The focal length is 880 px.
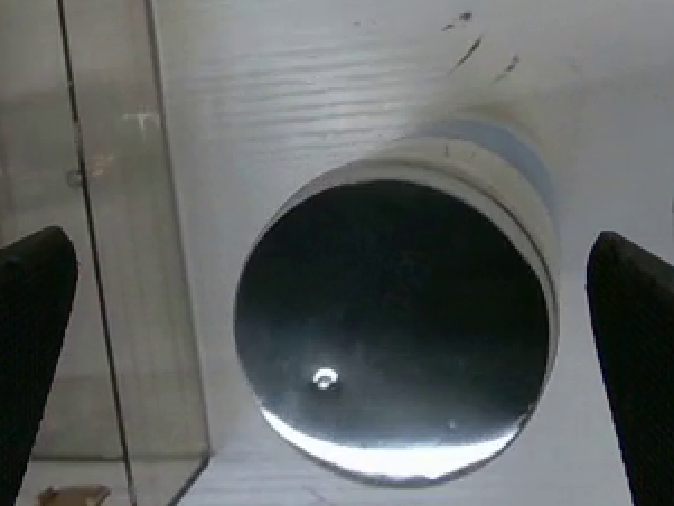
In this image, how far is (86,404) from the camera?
35.1 cm

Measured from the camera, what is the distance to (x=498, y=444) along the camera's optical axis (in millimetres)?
158

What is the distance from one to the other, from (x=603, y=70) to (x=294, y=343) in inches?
6.58

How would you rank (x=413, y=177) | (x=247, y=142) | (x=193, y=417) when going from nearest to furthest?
(x=413, y=177) → (x=247, y=142) → (x=193, y=417)

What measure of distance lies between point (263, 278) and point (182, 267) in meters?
0.17

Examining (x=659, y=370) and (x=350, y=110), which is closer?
(x=659, y=370)

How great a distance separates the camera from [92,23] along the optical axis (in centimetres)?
31.7

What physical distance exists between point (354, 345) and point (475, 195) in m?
0.03

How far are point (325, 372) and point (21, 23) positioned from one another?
0.744ft

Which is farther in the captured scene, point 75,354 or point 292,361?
point 75,354

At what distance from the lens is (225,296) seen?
328 millimetres

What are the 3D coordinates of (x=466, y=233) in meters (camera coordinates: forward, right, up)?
(0.150, 0.022, 0.003)

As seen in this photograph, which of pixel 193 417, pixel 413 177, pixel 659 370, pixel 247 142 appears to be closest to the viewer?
pixel 659 370

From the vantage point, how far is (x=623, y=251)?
130mm

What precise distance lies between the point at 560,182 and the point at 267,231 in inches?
6.21

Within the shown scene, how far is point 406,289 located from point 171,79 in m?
0.19

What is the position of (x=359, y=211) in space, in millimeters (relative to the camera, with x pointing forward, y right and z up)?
(153, 4, 7)

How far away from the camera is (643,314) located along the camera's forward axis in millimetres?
118

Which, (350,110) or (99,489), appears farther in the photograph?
(99,489)

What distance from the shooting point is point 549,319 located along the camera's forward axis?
151 mm

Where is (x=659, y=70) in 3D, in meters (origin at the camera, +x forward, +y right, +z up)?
(0.273, 0.103, 0.058)

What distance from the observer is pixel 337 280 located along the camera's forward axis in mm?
157

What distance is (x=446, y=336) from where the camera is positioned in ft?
0.51
